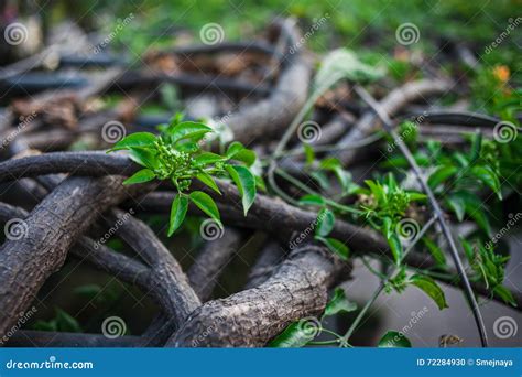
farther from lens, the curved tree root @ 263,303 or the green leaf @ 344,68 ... The green leaf
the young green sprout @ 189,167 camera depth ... 82.6cm
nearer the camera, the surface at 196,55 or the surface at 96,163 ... The surface at 96,163
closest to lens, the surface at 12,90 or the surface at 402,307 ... The surface at 402,307
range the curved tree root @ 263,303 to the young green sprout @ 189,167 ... 16.5cm
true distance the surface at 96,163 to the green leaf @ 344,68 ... 51.7cm
